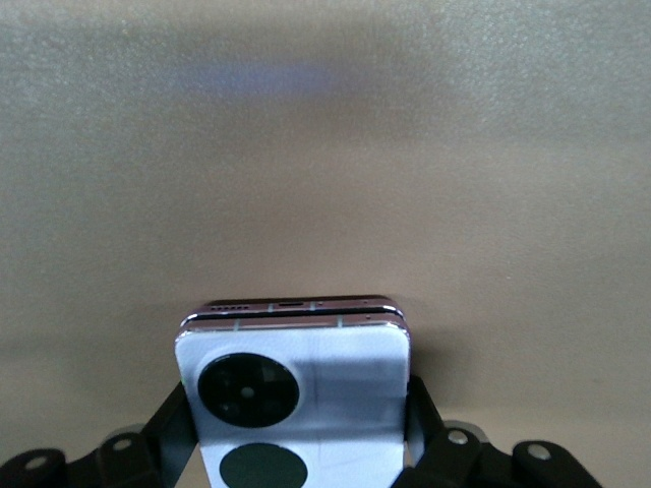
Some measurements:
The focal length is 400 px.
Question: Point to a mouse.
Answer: I can't see the mouse here.

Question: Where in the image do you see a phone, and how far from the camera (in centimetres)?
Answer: column 296, row 398, 12.7 centimeters

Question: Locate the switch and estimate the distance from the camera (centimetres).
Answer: The camera can't see the switch from here.

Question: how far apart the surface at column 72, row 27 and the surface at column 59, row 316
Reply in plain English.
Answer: Around 9.3 centimeters.

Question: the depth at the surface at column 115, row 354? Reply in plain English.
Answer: About 14.2 centimeters.

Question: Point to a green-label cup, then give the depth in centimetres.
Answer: This photo doesn't show any green-label cup.

